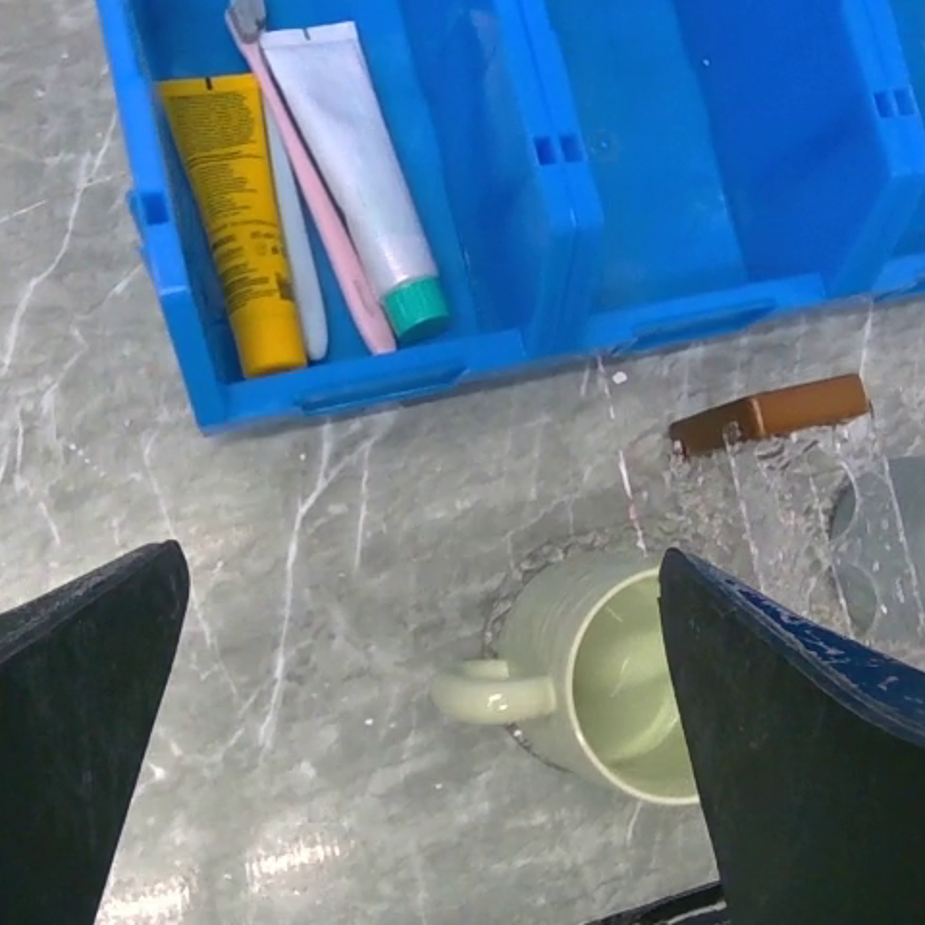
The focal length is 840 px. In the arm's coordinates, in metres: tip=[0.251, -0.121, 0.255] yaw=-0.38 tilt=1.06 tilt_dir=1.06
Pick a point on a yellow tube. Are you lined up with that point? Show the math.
Yellow tube: at (212, 105)
Where the gripper would land if lowered vertically: (321, 586)
Offset right in the image ≈ -0.060 m
Offset up in the image ≈ 0.220 m
Image right, in the arm's axes = (cos(yaw), sin(yaw)) = (cos(-0.38), sin(-0.38)) = (0.929, -0.371)
Image up, in the arm's axes = (-sin(yaw), cos(yaw)) = (0.371, 0.929)
Move = offset right × image right + offset up × image up = -0.060 × (0.929, -0.371) + 0.220 × (0.371, 0.929) = (0.026, 0.227) m
New position = tip + move = (0.251, -0.121) + (0.026, 0.227) = (0.277, 0.106) m
Distance to move = √(0.026² + 0.227²) = 0.228 m
Lined up (within 0.02 m)? 0.228 ≥ 0.02, so no
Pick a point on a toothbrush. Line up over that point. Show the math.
Toothbrush: at (315, 191)
Where the gripper would land if lowered vertically: (321, 586)
Offset right in the image ≈ -0.011 m
Offset up in the image ≈ 0.182 m
Image right, in the arm's axes = (cos(yaw), sin(yaw)) = (cos(-0.38), sin(-0.38)) = (0.929, -0.371)
Image up, in the arm's axes = (-sin(yaw), cos(yaw)) = (0.371, 0.929)
Move = offset right × image right + offset up × image up = -0.011 × (0.929, -0.371) + 0.182 × (0.371, 0.929) = (0.057, 0.173) m
New position = tip + move = (0.251, -0.121) + (0.057, 0.173) = (0.308, 0.052) m
Distance to move = √(0.057² + 0.173²) = 0.182 m
Lined up before the move (within 0.02 m)? 0.182 ≥ 0.02, so no
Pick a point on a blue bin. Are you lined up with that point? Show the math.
Blue bin: at (696, 164)
Where the gripper would land if lowered vertically: (321, 586)
Offset right in the image ≈ 0.191 m
Offset up in the image ≈ 0.226 m
Image right, in the arm's axes = (cos(yaw), sin(yaw)) = (cos(-0.38), sin(-0.38)) = (0.929, -0.371)
Image up, in the arm's axes = (-sin(yaw), cos(yaw)) = (0.371, 0.929)
Move = offset right × image right + offset up × image up = 0.191 × (0.929, -0.371) + 0.226 × (0.371, 0.929) = (0.261, 0.139) m
New position = tip + move = (0.251, -0.121) + (0.261, 0.139) = (0.512, 0.018) m
Distance to move = √(0.261² + 0.139²) = 0.296 m
Lined up (within 0.02 m)? 0.296 ≥ 0.02, so no
